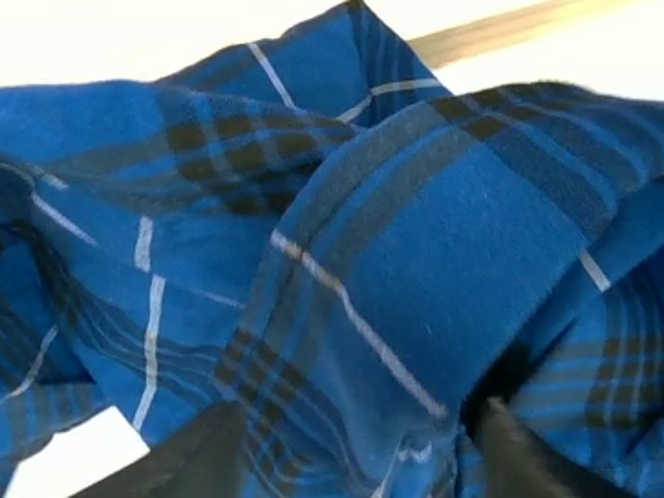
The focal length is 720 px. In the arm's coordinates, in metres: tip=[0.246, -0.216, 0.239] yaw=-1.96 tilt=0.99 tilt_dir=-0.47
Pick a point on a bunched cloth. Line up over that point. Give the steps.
Bunched cloth: at (377, 253)
Going straight down, the gripper lands at: (306, 415)
Error right in the picture ≈ 0.002 m
Error up in the picture ≈ 0.031 m
Picture right, in the arm's axes = (cos(yaw), sin(yaw)) = (cos(-1.96), sin(-1.96)) = (-0.379, -0.925)
Picture up, in the arm's axes = (-sin(yaw), cos(yaw)) = (0.925, -0.379)
Move = error right · picture right + error up · picture up = 0.002 · (-0.379, -0.925) + 0.031 · (0.925, -0.379) = (0.028, -0.014) m
Goal = tip + move = (0.246, -0.216) + (0.028, -0.014) = (0.274, -0.230) m
Length of the move = √(0.028² + (-0.014)²) = 0.031 m
Lined up already (within 0.02 m)? 0.031 ≥ 0.02, so no
